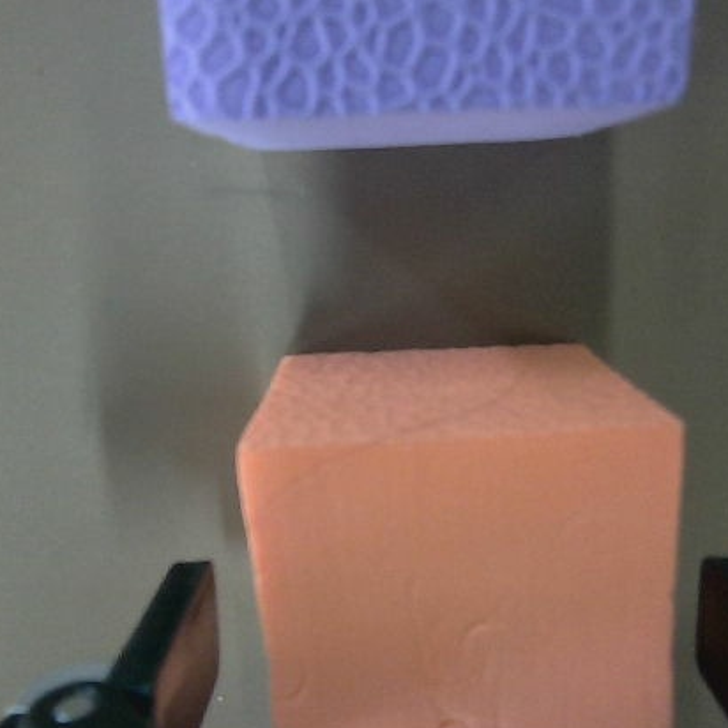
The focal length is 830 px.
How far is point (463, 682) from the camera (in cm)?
11.3
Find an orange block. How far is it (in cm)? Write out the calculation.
Location: (460, 509)
Opposite edges: (257, 576), (674, 576)
Size in the image = 674 − 257 = 417 px
True size ≈ 5.5 cm
Distance from the camera = focal length × true size / size in the image = 830 × 5.5 / 417 = 10.9 cm
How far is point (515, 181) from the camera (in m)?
0.156
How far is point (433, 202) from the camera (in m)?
0.156
